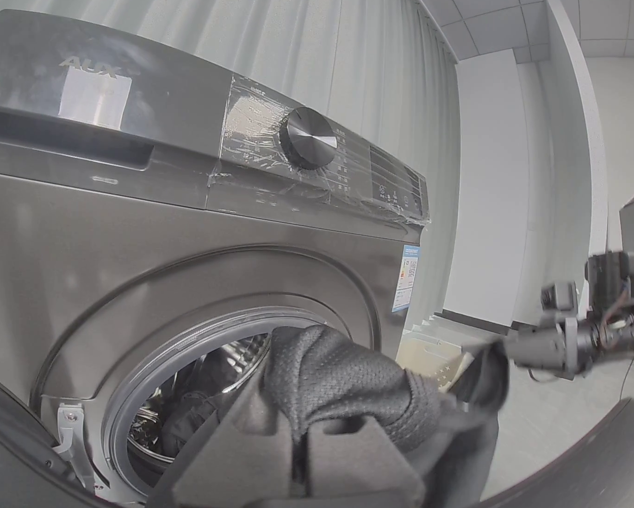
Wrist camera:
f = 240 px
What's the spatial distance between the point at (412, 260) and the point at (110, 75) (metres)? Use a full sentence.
The distance from the point at (412, 260) to the point at (110, 75) is 0.457 m.
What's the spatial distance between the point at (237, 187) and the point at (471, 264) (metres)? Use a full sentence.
The distance from the point at (237, 187) to the point at (471, 264) is 2.568 m.
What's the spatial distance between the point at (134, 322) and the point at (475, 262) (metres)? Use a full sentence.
The distance from the point at (134, 322) to the point at (475, 262) is 2.625 m.
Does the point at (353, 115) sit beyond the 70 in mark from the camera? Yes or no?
No
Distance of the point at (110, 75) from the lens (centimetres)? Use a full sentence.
From the lens, the point at (110, 75) is about 9.7 cm away.
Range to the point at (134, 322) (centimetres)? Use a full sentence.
Along the camera's viewing axis, the point at (134, 322) is 15.7 cm out.
